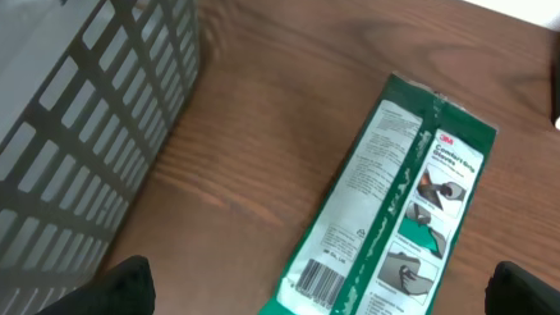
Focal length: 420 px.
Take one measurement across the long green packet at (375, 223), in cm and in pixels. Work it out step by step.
Actual span ≈ 13.0 cm
Endpoints: (328, 197), (446, 262)
Span in pixels = sqrt((446 - 328)^2 + (262 - 197)^2) = 135 px
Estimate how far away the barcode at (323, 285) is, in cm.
36.9
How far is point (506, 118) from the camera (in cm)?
48.6
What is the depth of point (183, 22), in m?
0.314
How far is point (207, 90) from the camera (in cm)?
45.5
